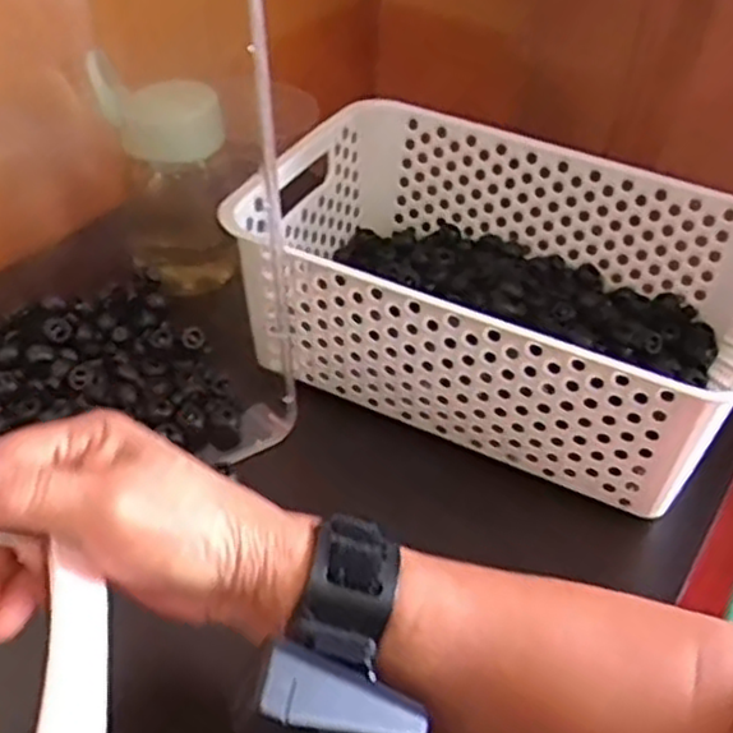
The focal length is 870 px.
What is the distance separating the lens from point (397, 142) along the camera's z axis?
2.108ft

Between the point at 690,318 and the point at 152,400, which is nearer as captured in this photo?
the point at 152,400

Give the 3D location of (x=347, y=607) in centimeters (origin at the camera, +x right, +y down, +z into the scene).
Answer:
(-0.7, 9.2, 33.6)

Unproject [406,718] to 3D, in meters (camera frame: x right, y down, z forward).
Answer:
(0.015, 0.129, 0.324)

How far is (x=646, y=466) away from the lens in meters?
0.46

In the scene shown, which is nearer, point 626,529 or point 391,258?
point 626,529

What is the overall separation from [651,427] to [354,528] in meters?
0.18

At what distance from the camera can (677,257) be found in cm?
58.8

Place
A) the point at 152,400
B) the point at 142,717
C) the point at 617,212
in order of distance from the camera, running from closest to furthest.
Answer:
1. the point at 142,717
2. the point at 152,400
3. the point at 617,212

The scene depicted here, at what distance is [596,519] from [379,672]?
0.844 ft

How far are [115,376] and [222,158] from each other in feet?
0.56

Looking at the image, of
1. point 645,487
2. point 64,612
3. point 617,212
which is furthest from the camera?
point 617,212

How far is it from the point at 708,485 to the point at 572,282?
0.17 meters

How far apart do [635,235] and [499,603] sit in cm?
33.6

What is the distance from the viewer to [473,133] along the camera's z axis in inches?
24.23

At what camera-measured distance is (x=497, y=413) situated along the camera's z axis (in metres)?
0.49

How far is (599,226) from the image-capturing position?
604 mm

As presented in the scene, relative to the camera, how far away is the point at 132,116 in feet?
1.85

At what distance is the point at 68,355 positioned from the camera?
0.54 meters

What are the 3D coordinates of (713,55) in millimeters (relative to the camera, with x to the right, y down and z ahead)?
(241, -216, 598)

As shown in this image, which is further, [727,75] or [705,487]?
[727,75]

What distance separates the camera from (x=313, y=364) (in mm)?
542

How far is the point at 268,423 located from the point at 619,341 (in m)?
0.23
